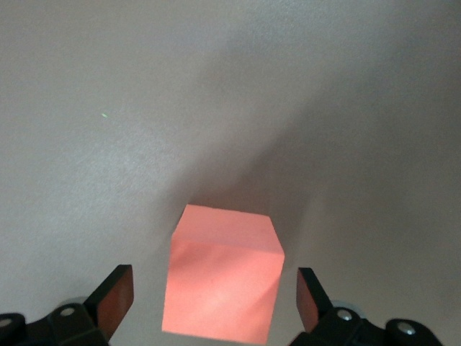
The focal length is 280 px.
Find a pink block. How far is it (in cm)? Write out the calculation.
Position in the image: (227, 256)
Endpoints: (169, 267), (278, 282)
Size in pixels = √((278 - 169)² + (282 - 267)²) = 110 px
Real size ≈ 6.1 cm
Distance = focal length · real size / size in pixels = 280 · 6.1 / 110 = 15.5 cm
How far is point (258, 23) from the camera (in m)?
0.182
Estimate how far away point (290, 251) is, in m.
0.217
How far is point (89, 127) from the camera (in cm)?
19.1
